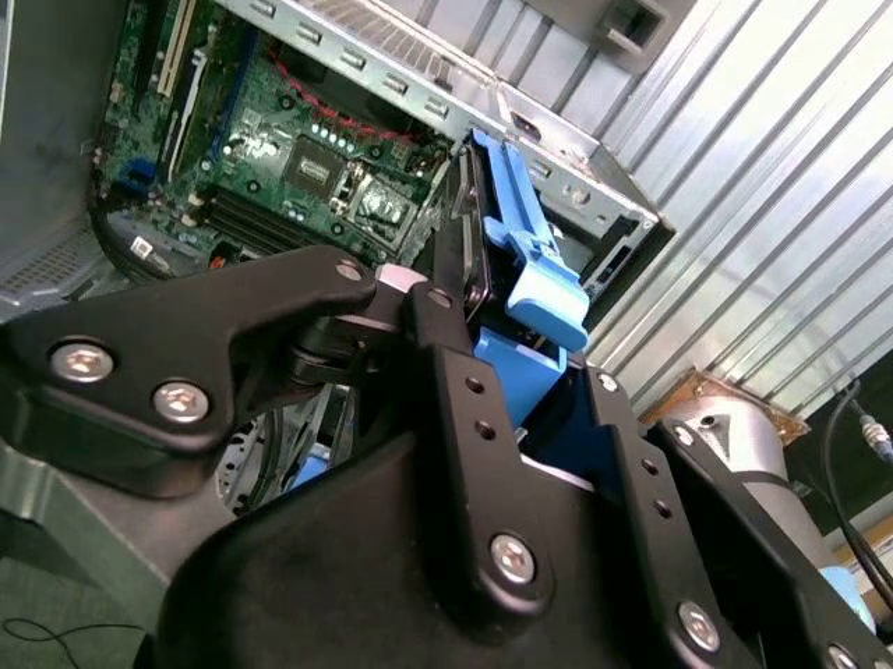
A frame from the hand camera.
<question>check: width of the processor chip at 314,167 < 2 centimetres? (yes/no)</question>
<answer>no</answer>
